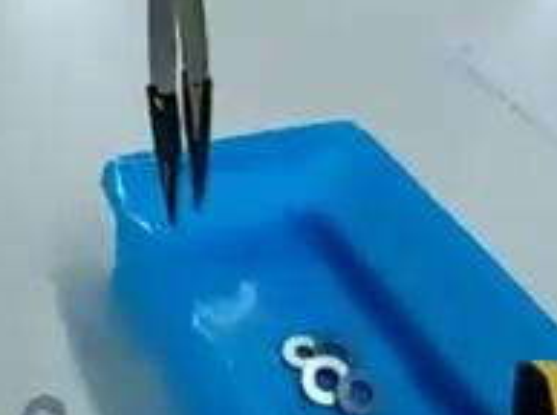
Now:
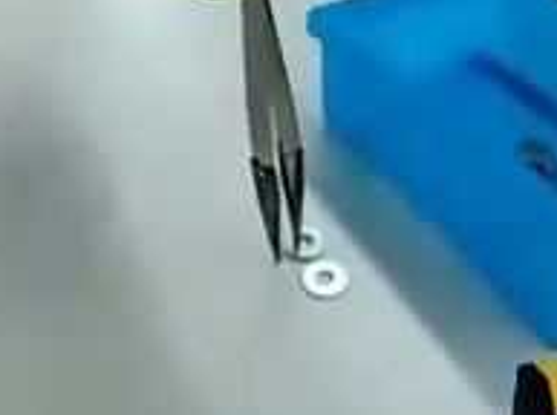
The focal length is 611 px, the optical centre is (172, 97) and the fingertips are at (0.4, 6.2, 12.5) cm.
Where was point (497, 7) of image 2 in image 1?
[343, 170]
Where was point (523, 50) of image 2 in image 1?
[361, 223]
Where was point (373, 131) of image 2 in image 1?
[153, 299]
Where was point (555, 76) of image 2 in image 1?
[387, 261]
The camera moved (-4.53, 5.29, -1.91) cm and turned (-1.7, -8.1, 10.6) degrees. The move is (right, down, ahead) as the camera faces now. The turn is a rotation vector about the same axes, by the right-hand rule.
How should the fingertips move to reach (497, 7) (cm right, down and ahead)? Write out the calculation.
Match in image 1: (343, 170)
Lens distortion: too large to triangulate
Depth by eye: about 27.8 cm
Right of the camera: about 16.6 cm
Down from the camera: about -4.6 cm
Offset = (right, down, depth) - fingertips = (16.6, -4.6, 27.8) - (0.4, 6.2, 12.5) = (16.2, -10.8, 15.3) cm
Between the fingers? no
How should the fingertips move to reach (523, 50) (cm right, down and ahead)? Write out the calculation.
Match in image 1: (361, 223)
Lens distortion: too large to triangulate
Depth by eye: about 26.9 cm
Right of the camera: about 17.6 cm
Down from the camera: about -2.3 cm
Offset = (right, down, depth) - fingertips = (17.6, -2.3, 26.9) - (0.4, 6.2, 12.5) = (17.2, -8.5, 14.4) cm
Between the fingers? no
